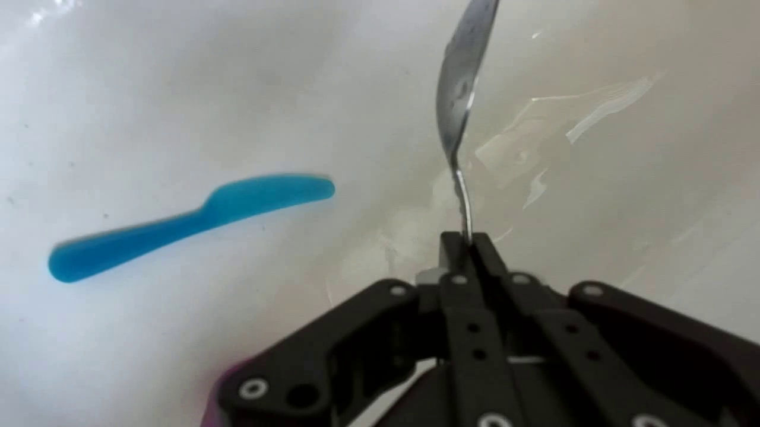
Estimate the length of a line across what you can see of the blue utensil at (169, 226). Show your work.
True span ≈ 16.8 cm
Endpoints: (49, 266), (318, 177)
Apparent span = √((318 - 49)² + (266 - 177)²) = 283 px
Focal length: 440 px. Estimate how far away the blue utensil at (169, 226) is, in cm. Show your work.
Distance from the camera = focal length · true span / apparent span = 440 · 16.8 / 283 = 26.1 cm
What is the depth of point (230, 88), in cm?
25.5
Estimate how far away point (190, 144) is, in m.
0.258
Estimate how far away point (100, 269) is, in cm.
26.4
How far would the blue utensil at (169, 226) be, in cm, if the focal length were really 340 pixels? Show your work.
Distance from the camera = focal length · true span / apparent span = 340 · 16.8 / 283 = 20.2 cm
